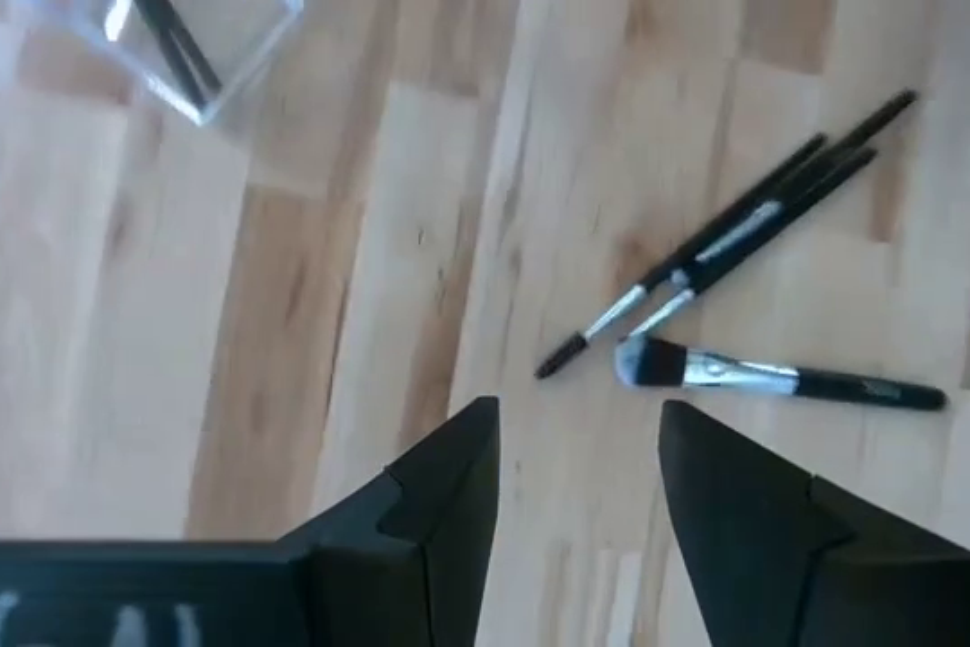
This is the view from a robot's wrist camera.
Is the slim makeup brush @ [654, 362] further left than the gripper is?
Nope.
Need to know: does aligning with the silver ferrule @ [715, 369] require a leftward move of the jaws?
Nope.
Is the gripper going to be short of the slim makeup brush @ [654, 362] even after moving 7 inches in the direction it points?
Nope.
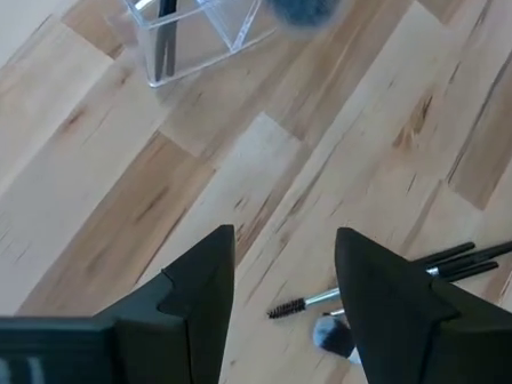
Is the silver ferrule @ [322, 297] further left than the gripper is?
Nope.
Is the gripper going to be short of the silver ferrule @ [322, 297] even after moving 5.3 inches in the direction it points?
Nope.
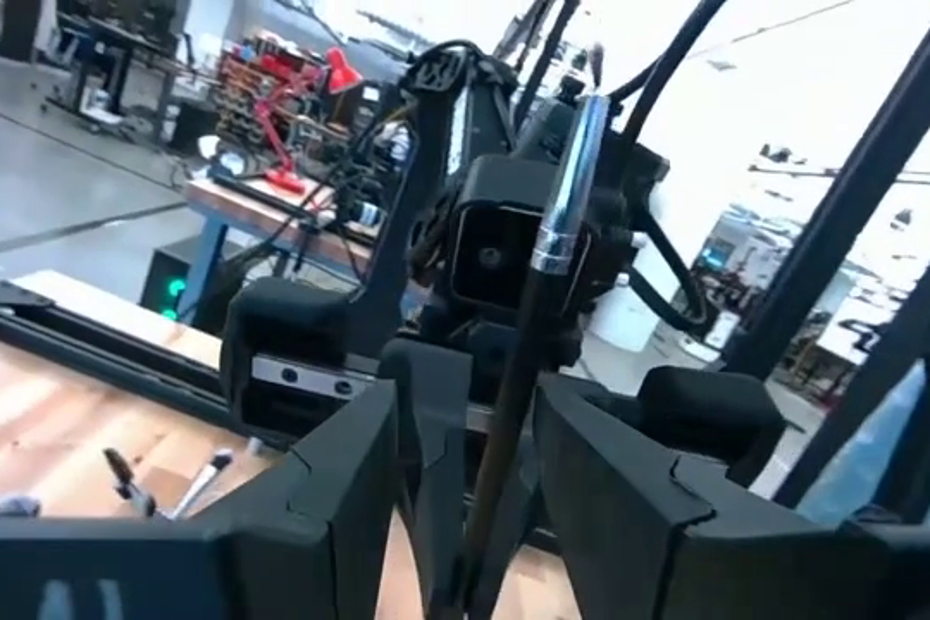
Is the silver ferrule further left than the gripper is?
Nope.
